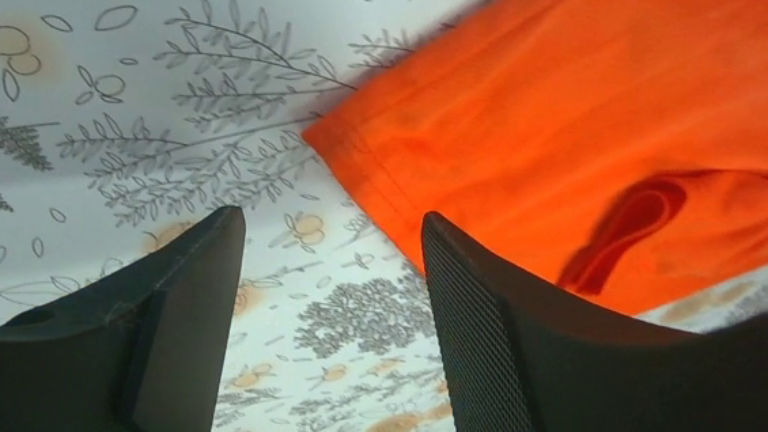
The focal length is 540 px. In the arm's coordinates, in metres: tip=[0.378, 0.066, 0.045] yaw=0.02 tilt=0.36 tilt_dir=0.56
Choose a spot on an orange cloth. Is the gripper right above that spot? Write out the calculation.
Orange cloth: at (590, 125)
Spot straight below the gripper: (301, 157)
Gap right in the image: about 0.108 m
Gap up in the image: about -0.007 m (measured in the arm's xy plane; from this camera angle, the point appears above the landing spot)
Image right, in the arm's axes = (cos(yaw), sin(yaw)) = (cos(0.02), sin(0.02)) = (1.000, 0.020)
Image up, in the arm's axes = (-sin(yaw), cos(yaw)) = (-0.020, 1.000)
Move = gap right * image right + gap up * image up = 0.108 * (1.000, 0.020) + (-0.007) * (-0.020, 1.000) = (0.108, -0.005) m
Target = tip + move = (0.378, 0.066) + (0.108, -0.005) = (0.486, 0.061) m
Length of the move = sqrt(0.108^2 + (-0.005)^2) = 0.108 m
Lined up (within 0.02 m)? 0.108 >= 0.02, so no
